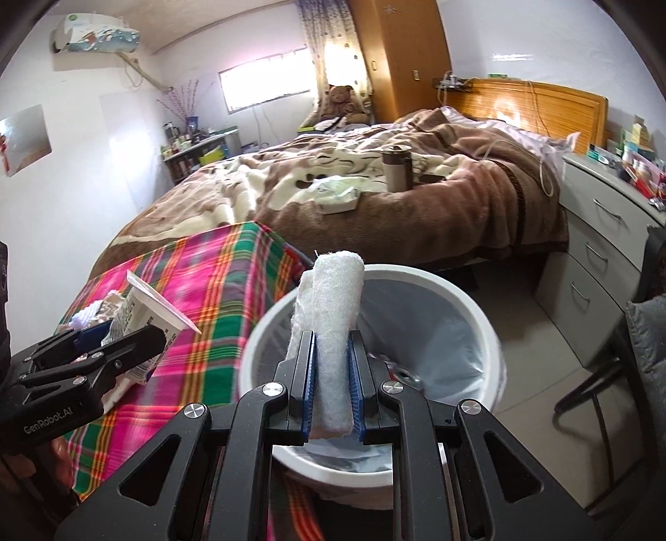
- Could you estimate how far the spot at pixel (x=369, y=163) is from the camera, in mm? A rough figure will do. Number only.
= 779
- whats closer to the camera the spot at pixel (x=356, y=130) or the spot at pixel (x=459, y=131)
= spot at pixel (x=459, y=131)
- Report the point-to-point distance between the spot at pixel (x=163, y=294) and the spot at pixel (x=356, y=130). (in mm) A rough figure will do. Number only.
= 1675
- I want the one farther from the camera, the spot at pixel (x=163, y=294) or the spot at pixel (x=212, y=115).
= spot at pixel (x=212, y=115)
- Work out how far the spot at pixel (x=199, y=155) is from the camera's viewpoint. (in mm) A rough figure will do. Number only.
= 2151
